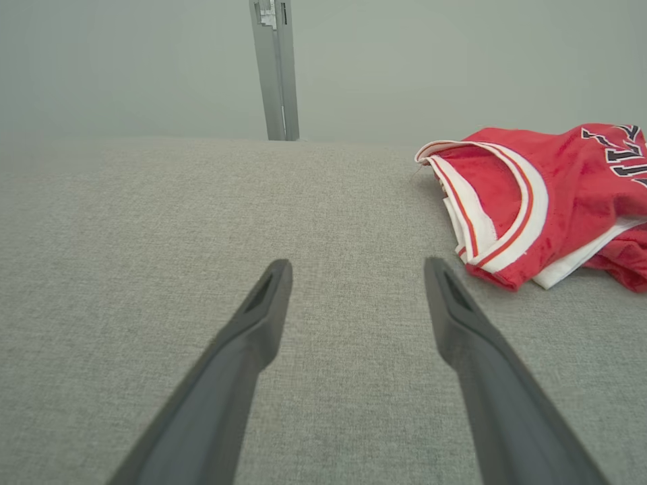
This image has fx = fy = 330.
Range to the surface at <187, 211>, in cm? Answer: The surface at <187, 211> sits about 29.9 centimeters away.
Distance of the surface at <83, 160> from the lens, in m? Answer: Maybe 0.381 meters.
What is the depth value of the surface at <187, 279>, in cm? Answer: Approximately 24.1 centimeters.
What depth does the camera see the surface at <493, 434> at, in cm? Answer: Depth: 6.1 centimeters.
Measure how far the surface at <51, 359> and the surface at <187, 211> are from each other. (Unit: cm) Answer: Best guess: 14.6 centimeters.
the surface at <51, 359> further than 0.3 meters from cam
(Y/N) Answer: N
